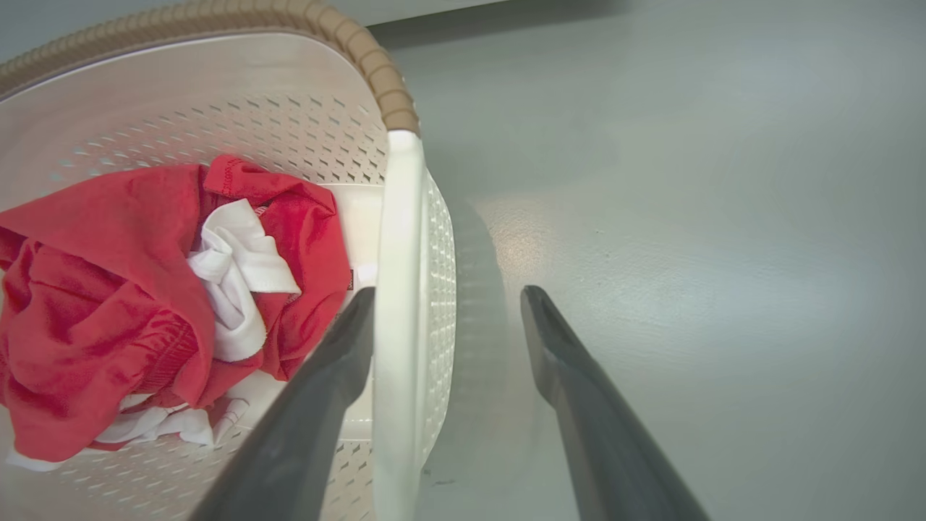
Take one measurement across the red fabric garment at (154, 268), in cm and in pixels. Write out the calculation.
Real size ≈ 14.3 cm
Edges: (120, 173), (204, 405)
Size in pixels = √((204 - 120)² + (405 - 173)²) = 247 px
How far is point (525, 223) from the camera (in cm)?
23.7
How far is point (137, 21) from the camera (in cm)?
13.3
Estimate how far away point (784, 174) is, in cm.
19.6
